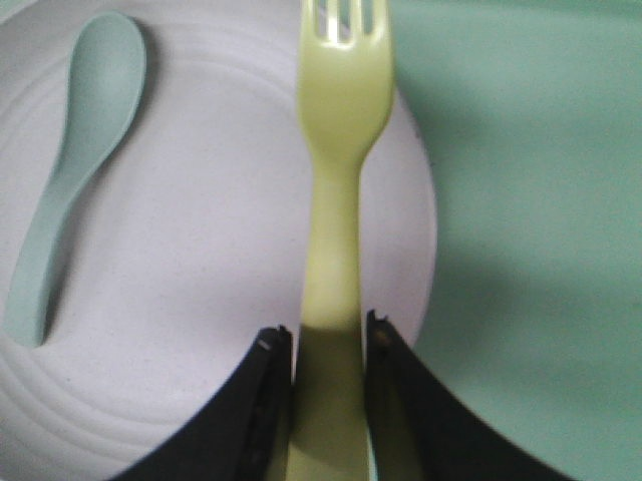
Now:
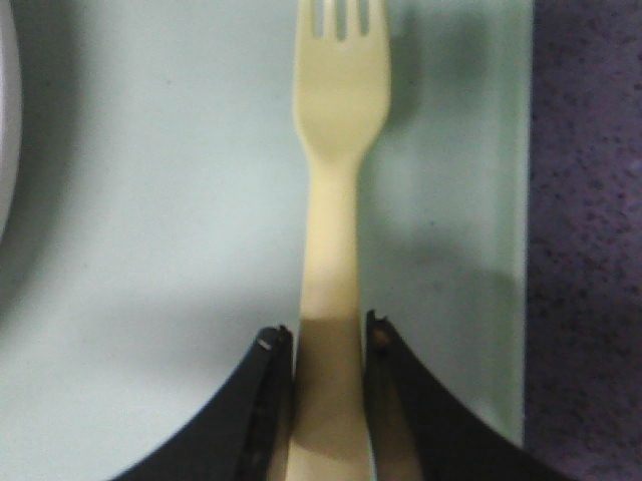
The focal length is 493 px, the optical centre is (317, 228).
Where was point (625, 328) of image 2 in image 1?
out of view
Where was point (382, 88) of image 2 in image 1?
moved
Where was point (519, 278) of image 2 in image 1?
out of view
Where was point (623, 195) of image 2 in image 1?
out of view
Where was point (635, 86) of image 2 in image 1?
out of view
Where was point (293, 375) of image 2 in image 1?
on the gripper
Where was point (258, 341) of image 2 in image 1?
on the gripper
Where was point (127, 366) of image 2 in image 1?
hidden
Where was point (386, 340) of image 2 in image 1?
on the gripper
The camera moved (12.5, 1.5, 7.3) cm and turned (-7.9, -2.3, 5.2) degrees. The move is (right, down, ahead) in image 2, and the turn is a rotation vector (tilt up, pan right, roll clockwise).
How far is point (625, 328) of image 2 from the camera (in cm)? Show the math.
In image 1: out of view, so can't triangulate
Depth ≈ 14.4 cm
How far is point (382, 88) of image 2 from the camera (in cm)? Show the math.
In image 1: it moved, so can't triangulate
Depth ≈ 12.6 cm
